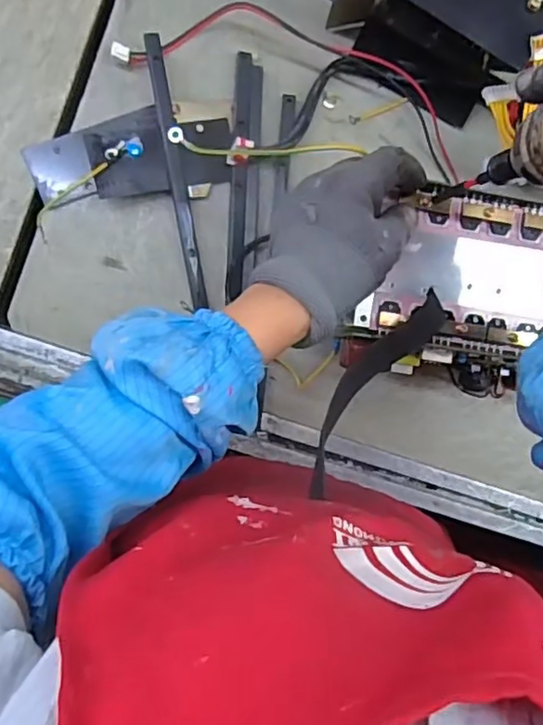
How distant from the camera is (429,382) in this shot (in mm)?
566

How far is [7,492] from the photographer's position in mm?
277

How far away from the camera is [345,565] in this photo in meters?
0.26

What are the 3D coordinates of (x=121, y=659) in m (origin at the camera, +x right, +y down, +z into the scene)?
(-0.046, 0.092, 0.202)

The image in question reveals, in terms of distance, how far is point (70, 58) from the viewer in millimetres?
530

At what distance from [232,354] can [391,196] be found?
176 millimetres

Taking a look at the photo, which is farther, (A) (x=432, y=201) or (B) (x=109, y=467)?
(A) (x=432, y=201)

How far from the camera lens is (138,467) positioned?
32.1 cm

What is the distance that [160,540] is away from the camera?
0.927 feet

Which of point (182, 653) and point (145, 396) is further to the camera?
point (145, 396)

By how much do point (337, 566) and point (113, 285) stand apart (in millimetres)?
362

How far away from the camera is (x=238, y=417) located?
33.1 centimetres

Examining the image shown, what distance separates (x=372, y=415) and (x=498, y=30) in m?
0.32

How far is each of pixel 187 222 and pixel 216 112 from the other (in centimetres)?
10.2

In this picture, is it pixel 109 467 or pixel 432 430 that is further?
pixel 432 430

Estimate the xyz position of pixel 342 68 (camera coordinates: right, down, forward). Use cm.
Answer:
(6.3, -25.6, 53.2)

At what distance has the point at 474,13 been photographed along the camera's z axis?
0.41m

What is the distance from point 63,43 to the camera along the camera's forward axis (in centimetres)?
52.9

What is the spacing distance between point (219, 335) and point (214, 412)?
0.143 feet

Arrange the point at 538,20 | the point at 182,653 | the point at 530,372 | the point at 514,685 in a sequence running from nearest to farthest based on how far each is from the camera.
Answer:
the point at 514,685 → the point at 182,653 → the point at 530,372 → the point at 538,20

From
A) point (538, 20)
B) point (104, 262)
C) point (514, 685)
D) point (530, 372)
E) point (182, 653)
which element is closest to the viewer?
point (514, 685)

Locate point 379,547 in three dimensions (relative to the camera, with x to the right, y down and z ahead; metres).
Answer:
(0.048, 0.081, 0.273)

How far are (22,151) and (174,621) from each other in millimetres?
438
